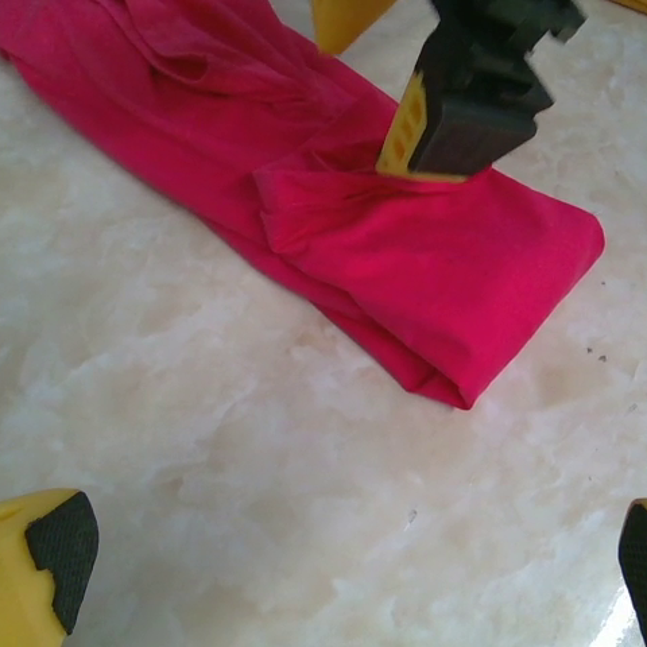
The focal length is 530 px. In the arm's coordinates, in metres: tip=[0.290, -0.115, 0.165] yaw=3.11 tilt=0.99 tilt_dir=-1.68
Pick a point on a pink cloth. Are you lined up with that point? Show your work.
Pink cloth: pixel (214, 101)
Where the gripper would land if lowered straight down: (311, 590)
Offset right in the picture ~ -0.073 m
Offset up in the picture ~ 0.263 m
Picture right, in the arm's axes = (cos(yaw), sin(yaw)) = (cos(3.11), sin(3.11)) = (-1.000, 0.032)
Picture up, in the arm's axes = (-sin(yaw), cos(yaw)) = (-0.032, -1.000)
Move = offset right * picture right + offset up * picture up = -0.073 * (-1.000, 0.032) + 0.263 * (-0.032, -1.000) = (0.065, -0.265) m
Target = tip + move = (0.290, -0.115) + (0.065, -0.265) = (0.355, -0.380) m
Distance to move = sqrt(0.065**2 + (-0.265)**2) = 0.273 m
Lined up (within 0.02 m)? 0.273 >= 0.02, so no
